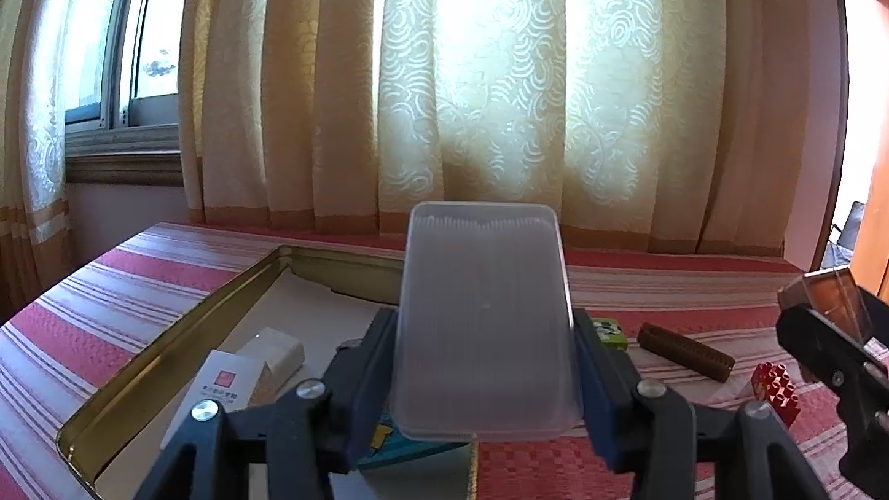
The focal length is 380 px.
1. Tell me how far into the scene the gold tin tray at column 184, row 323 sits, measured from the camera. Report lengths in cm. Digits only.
18.3
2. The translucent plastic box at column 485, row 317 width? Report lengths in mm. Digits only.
51
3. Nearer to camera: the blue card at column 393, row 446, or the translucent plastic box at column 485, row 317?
translucent plastic box
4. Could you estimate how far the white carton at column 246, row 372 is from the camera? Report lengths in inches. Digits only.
6.5
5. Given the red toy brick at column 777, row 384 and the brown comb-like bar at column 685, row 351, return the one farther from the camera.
brown comb-like bar
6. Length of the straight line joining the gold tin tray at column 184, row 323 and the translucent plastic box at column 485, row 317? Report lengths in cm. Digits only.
21.4
